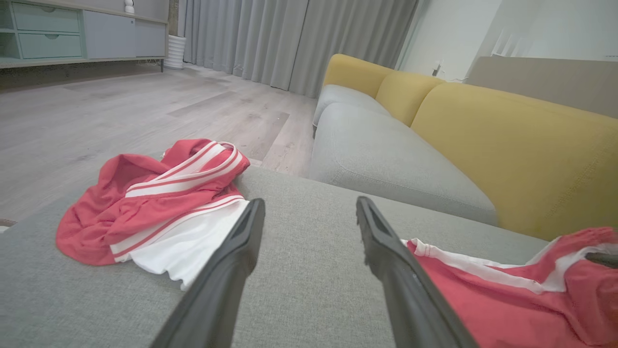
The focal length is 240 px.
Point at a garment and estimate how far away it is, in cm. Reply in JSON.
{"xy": [155, 216], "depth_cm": 23.5}
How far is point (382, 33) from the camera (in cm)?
325.3
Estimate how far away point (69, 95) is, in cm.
140.5
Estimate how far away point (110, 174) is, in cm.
25.9
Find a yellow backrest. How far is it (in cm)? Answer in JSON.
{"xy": [533, 148], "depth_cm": 70.6}
